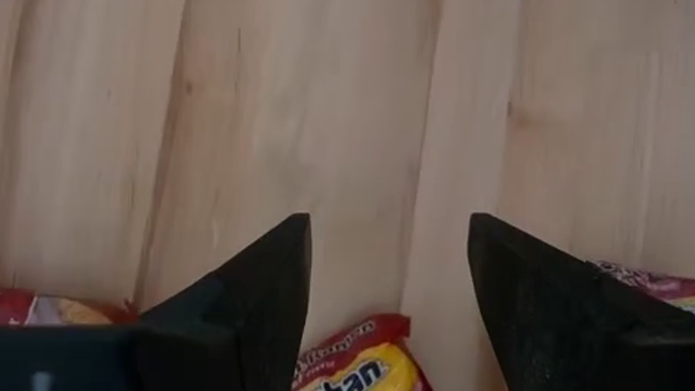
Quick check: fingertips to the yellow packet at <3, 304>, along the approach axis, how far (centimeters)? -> Around 7.7 cm to go.
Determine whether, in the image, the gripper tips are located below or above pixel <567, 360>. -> The gripper tips appear above pixel <567, 360> in the image.
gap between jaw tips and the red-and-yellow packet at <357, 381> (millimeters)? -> 141 mm.
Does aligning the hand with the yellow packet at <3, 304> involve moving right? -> No
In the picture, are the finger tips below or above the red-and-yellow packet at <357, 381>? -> In the picture, the finger tips are above the red-and-yellow packet at <357, 381>.
